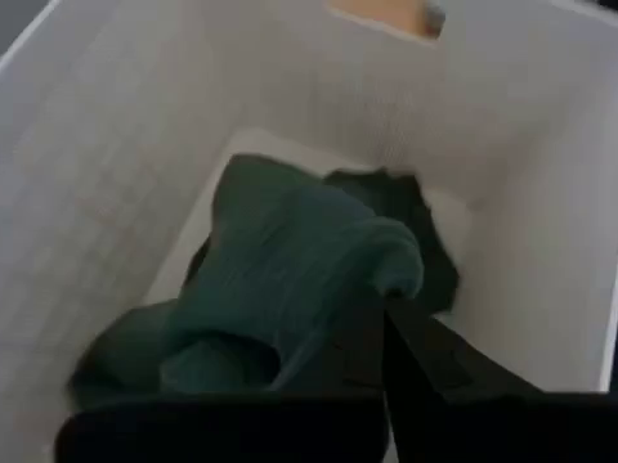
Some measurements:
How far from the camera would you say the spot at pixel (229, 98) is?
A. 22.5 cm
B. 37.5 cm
B. 37.5 cm
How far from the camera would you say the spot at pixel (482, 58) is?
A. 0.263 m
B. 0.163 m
A. 0.263 m
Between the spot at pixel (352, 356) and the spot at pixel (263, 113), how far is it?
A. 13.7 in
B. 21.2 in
A. 13.7 in
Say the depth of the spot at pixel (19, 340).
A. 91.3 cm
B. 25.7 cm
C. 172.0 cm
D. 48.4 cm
B. 25.7 cm
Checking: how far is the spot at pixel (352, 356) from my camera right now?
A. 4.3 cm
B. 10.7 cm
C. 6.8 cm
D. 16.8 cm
C. 6.8 cm
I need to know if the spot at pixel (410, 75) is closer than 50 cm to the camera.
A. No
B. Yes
B. Yes
